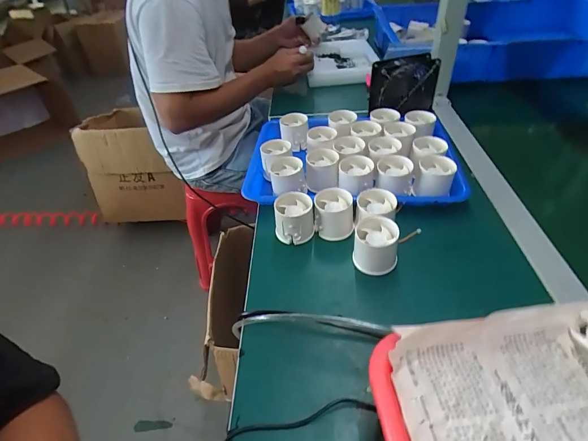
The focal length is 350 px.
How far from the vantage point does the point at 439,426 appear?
0.237 meters

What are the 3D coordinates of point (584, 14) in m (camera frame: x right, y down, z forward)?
(0.877, -0.623, 1.064)

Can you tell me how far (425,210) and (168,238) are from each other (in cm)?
136.8

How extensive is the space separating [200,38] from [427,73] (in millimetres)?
479

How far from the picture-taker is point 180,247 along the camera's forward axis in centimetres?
163.1

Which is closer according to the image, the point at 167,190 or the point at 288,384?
the point at 288,384

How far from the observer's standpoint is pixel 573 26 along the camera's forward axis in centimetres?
109.4

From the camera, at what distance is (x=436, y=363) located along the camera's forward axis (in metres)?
0.266

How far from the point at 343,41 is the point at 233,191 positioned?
57.2 centimetres

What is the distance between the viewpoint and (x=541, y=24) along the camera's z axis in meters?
1.083

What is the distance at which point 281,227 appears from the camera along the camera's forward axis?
476mm

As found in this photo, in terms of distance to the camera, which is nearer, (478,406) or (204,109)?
(478,406)

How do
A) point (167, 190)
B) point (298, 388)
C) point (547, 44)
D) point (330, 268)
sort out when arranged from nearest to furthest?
point (298, 388), point (330, 268), point (547, 44), point (167, 190)

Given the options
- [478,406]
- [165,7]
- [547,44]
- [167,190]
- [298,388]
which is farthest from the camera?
[167,190]

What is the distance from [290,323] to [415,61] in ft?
1.798

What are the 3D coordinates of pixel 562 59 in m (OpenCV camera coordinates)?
(0.621, -0.371, 0.813)

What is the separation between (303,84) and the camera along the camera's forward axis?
0.908m

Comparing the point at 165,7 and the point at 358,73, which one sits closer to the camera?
the point at 165,7

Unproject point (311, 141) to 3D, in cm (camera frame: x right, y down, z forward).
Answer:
(3.0, -13.3, 58.8)

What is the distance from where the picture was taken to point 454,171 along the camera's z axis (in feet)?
1.656

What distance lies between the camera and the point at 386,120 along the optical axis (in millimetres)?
624

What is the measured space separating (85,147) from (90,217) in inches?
15.60

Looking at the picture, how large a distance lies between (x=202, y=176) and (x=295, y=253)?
1.953 feet
